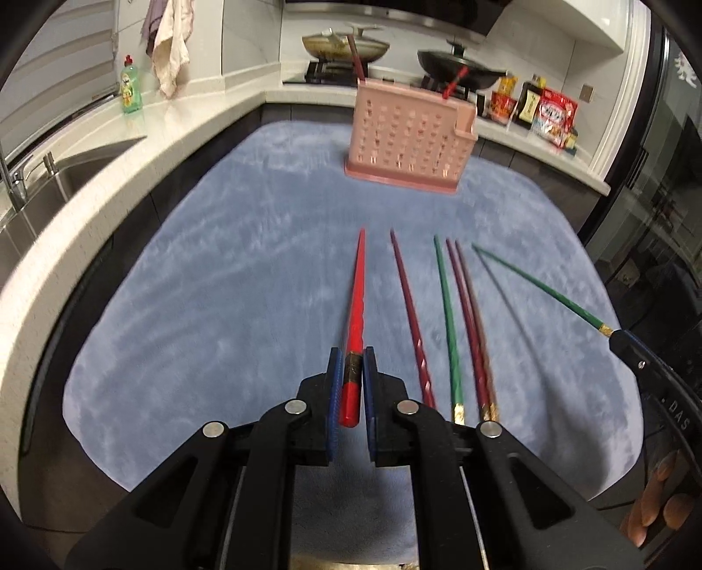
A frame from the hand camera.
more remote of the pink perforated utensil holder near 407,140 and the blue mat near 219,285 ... pink perforated utensil holder
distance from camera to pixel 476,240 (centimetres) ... 33
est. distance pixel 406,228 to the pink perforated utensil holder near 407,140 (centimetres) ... 14
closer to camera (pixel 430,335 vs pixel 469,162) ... pixel 430,335
